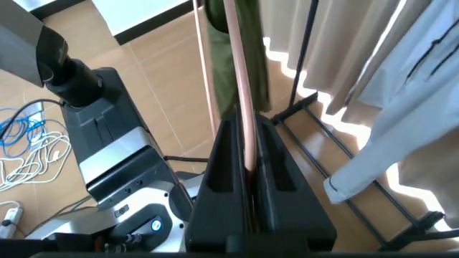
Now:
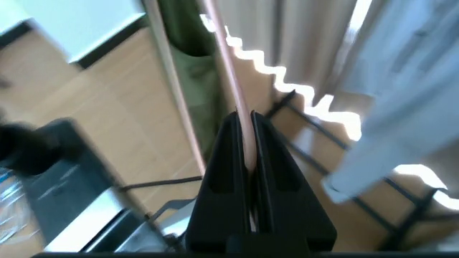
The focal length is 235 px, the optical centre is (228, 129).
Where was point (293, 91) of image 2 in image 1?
[313, 97]
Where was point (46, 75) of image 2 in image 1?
[87, 43]
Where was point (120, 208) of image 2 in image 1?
[146, 143]
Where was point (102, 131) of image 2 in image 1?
hidden
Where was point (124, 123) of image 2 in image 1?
[148, 98]
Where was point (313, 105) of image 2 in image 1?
[328, 113]
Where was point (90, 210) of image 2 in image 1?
[120, 141]
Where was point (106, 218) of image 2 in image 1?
[133, 149]
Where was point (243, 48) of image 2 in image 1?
[270, 48]
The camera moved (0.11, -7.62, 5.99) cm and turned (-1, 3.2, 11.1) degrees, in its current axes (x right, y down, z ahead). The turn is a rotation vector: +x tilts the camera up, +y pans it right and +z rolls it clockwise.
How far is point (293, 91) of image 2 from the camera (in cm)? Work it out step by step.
In image 1: (313, 97)
Lens distortion: small
With the camera's turn undone = (313, 97) rotated by (1, -3.2, -11.1) degrees = (291, 79)
Parallax in y = 79 - 91 = -12 px
Pixels from centre = 79 - 129 = -50 px
Depth = (focal length * move down - pixels from centre * move ahead) / parallax = (235 * (-7.62) - (-50) * 5.99) / (-12) = (-1790.7 - (-299.5)) / (-12) = -1491.2 / (-12) = 124.3 cm
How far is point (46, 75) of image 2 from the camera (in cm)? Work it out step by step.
In image 1: (87, 43)
Lens distortion: small
With the camera's turn undone = (87, 43) rotated by (1, -3.2, -11.1) degrees = (52, 66)
Parallax in y = 66 - 75 = -9 px, too small to triangulate
Estimated depth ~ 170.5 cm
